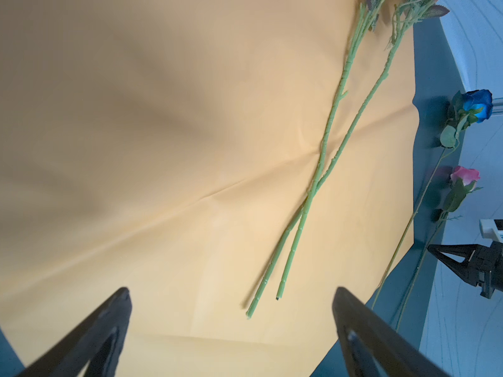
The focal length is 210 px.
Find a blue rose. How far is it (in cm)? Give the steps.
Location: (478, 98)
Edge pixels: (476, 90), (478, 122)
Size in the image = sqrt((478 - 476)**2 + (122 - 90)**2) = 32 px
Actual size ~ 6.4 cm
Depth = focal length * actual size / size in the image = 210 * 6.4 / 32 = 42.0 cm
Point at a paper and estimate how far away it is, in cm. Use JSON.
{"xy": [128, 130], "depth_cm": 13.7}
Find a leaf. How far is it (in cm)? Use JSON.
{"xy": [446, 138], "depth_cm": 45.6}
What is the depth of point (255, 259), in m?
0.208
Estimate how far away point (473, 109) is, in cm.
43.8
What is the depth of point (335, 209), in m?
0.274
